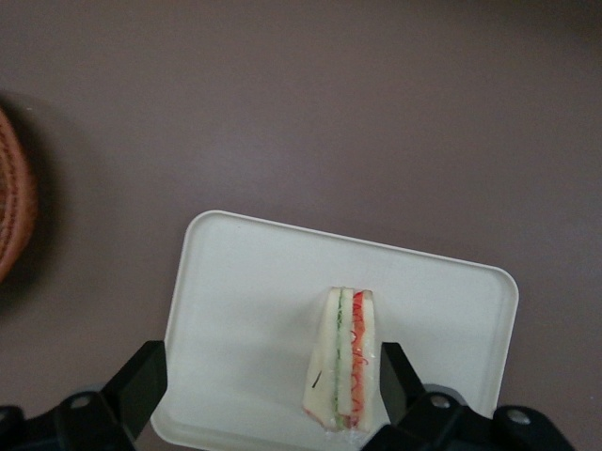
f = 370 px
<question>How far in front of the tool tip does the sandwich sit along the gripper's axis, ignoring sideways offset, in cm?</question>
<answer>19.7 cm</answer>
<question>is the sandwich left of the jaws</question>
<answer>no</answer>
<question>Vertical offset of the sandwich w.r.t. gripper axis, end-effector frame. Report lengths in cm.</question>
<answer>11.8 cm down</answer>
